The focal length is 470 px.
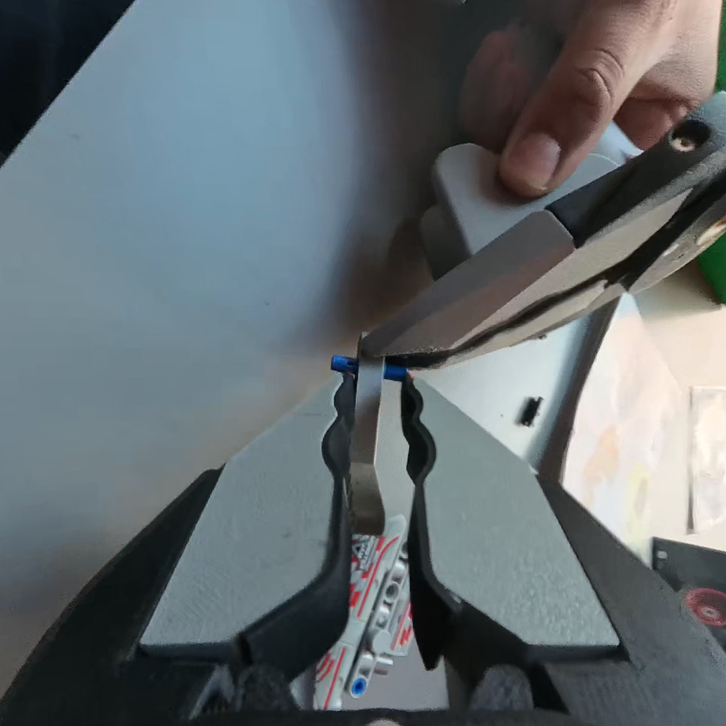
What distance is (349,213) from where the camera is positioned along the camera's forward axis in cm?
17.8

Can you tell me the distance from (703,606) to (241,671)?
1.013 feet

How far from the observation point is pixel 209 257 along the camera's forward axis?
147 millimetres

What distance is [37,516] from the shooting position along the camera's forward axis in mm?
115

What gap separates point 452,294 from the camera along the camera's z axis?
138 millimetres

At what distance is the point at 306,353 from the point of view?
16.3 centimetres

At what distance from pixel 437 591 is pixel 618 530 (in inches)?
9.64

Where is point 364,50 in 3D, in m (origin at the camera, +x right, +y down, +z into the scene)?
(0.001, -0.111, 0.188)

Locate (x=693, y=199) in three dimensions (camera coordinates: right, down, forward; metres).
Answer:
(0.100, -0.048, 0.145)

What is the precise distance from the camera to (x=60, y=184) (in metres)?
0.127

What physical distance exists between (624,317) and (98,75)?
27.3cm

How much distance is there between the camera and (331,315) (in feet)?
0.558

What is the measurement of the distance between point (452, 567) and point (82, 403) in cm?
10.4

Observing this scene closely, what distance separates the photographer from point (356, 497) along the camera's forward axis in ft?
0.408

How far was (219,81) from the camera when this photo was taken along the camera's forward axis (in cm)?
15.5

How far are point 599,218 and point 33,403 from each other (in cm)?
15.3

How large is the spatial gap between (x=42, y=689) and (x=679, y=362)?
0.395 meters

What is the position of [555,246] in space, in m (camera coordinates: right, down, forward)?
(0.052, -0.030, 0.131)
